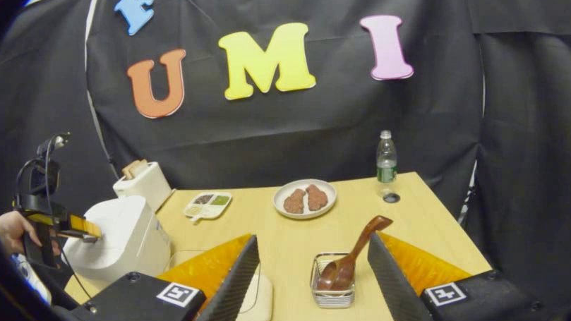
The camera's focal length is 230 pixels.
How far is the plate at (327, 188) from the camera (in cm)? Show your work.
True size ≈ 20.1 cm
Edge pixels: (272, 199), (335, 199)
Size in pixels = 335 − 272 = 63 px
Distance = focal length × true size ÷ size in pixels = 230 × 20.1 ÷ 63 = 73.4 cm
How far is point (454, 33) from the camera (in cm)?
73.4
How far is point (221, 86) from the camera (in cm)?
81.6
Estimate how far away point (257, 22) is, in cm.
76.2
